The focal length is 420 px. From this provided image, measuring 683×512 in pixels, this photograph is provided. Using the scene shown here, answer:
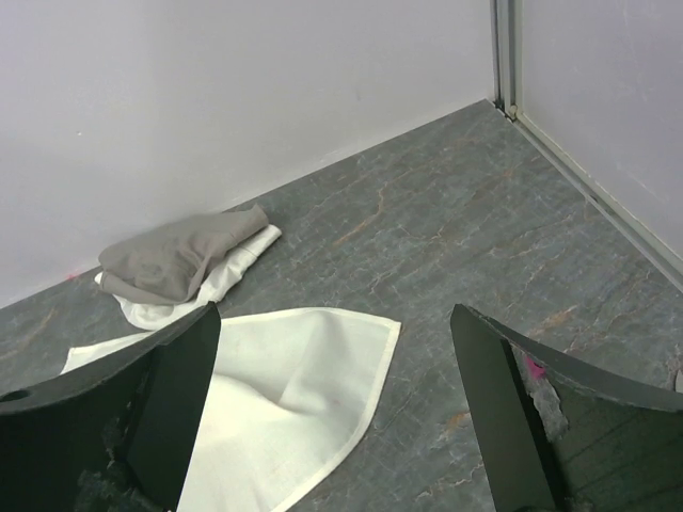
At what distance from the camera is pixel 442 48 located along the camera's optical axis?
0.58 metres

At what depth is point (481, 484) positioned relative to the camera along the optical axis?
1.099ft

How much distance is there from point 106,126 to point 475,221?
49.5 cm

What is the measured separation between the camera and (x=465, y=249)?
1.575 feet

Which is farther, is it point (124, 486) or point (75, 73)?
point (75, 73)

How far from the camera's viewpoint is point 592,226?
0.44 m

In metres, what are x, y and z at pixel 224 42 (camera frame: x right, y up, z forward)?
(-0.142, 0.266, 0.513)

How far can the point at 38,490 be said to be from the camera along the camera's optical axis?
0.207 feet

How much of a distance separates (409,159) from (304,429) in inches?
15.56

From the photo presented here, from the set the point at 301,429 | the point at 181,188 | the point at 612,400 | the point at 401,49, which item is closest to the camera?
the point at 612,400

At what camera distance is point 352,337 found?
0.46 meters

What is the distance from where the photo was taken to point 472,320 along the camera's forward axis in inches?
5.10

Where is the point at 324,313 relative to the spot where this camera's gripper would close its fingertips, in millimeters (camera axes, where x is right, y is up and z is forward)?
(-15, -44, 335)

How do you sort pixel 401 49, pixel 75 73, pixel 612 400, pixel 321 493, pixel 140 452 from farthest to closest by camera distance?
pixel 401 49, pixel 75 73, pixel 321 493, pixel 140 452, pixel 612 400

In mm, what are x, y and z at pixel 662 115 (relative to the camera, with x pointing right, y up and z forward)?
(289, 127, 370)

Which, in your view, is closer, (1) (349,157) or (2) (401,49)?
(2) (401,49)

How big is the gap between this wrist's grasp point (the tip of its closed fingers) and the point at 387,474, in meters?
0.28

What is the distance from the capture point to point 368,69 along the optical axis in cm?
57.8

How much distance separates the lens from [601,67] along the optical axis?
42.3 centimetres

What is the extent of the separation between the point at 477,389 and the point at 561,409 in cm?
4.9

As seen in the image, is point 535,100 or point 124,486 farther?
point 535,100

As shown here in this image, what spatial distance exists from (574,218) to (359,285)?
0.25 meters

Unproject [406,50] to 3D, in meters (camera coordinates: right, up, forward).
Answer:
(0.091, 0.284, 0.570)

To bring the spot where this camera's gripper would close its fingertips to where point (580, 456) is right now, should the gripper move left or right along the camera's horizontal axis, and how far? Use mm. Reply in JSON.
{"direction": "right", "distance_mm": 44}

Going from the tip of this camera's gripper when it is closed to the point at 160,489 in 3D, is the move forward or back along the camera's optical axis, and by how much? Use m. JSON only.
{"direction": "back", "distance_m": 0.047}

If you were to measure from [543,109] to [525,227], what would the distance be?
0.20 meters

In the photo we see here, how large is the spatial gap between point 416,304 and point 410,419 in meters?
0.12
